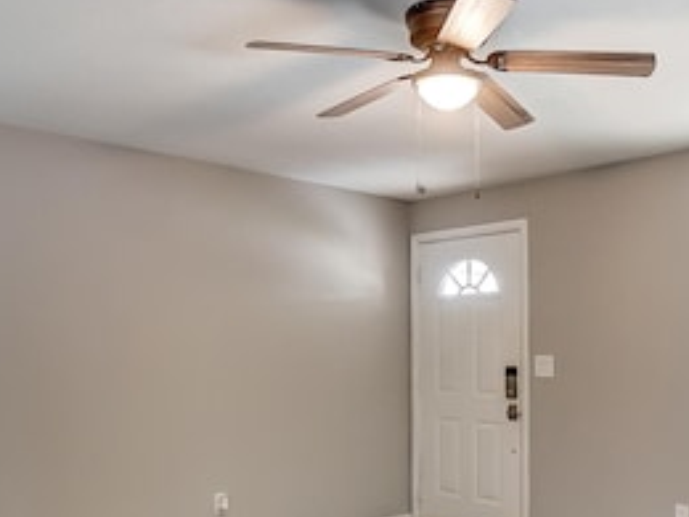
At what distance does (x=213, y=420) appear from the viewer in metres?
4.69

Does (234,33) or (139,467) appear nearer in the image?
(234,33)

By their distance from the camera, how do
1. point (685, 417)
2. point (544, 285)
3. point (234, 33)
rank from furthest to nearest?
point (544, 285) → point (685, 417) → point (234, 33)

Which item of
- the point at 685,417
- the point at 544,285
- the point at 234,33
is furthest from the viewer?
the point at 544,285

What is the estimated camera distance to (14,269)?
4148mm

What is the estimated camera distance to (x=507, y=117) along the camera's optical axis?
113 inches

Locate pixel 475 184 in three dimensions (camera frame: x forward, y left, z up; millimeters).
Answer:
(5282, -905, 480)

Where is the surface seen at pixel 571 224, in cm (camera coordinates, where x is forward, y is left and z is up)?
(475, -142, 20)

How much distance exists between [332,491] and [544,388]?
63.3 inches

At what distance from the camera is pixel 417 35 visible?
261 cm

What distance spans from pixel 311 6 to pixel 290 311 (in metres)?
2.67

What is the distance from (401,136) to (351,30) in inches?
50.3

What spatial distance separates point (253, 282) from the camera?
499cm

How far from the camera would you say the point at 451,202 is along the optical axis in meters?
5.59

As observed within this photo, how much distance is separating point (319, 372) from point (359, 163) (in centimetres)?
142

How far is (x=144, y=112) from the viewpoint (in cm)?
395

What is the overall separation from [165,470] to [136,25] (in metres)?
2.53

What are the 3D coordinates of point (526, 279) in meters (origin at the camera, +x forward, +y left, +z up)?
(4.97, -1.20, -0.15)

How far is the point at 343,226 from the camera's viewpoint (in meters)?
5.49

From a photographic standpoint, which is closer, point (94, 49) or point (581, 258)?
point (94, 49)

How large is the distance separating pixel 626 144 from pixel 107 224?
2.85 metres

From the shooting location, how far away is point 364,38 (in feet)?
9.75

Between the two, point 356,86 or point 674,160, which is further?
point 674,160
